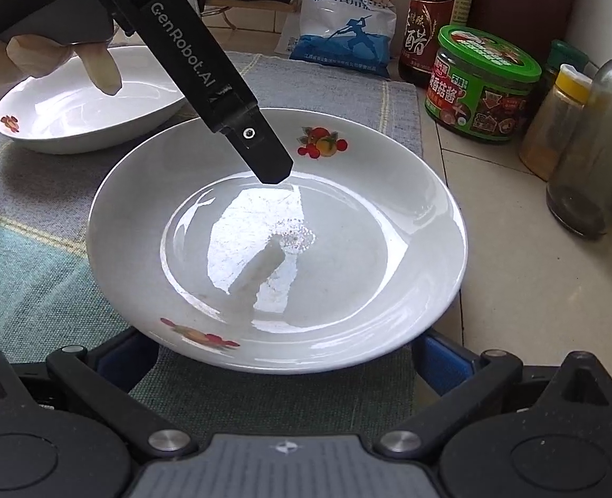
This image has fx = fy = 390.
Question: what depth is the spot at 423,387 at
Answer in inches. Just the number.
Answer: 6.1

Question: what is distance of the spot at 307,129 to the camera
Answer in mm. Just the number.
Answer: 212

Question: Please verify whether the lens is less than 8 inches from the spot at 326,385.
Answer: Yes

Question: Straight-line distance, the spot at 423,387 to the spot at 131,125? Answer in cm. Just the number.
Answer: 22.1

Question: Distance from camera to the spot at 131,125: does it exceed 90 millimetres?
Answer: Yes

